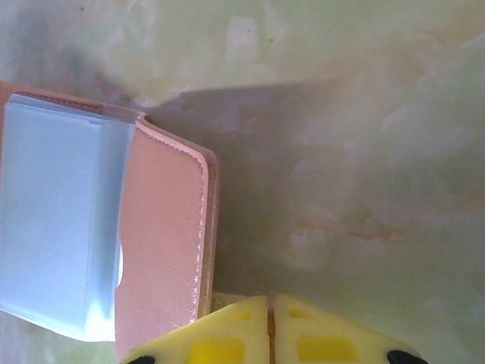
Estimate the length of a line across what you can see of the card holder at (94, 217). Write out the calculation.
Physical size ≈ 9.8 cm
Edge pixels: (82, 340), (106, 105)
Size in pixels = sqrt((106 - 82)^2 + (340 - 105)^2) = 236 px
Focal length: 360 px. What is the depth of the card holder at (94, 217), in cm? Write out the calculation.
Depth = focal length * physical size / size in pixels = 360 * 9.8 / 236 = 14.9 cm
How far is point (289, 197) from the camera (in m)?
0.11
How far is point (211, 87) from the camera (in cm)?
12.5
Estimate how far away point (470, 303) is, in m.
0.08
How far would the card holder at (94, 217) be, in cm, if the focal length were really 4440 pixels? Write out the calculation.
Depth = focal length * physical size / size in pixels = 4440 * 9.8 / 236 = 184.4 cm
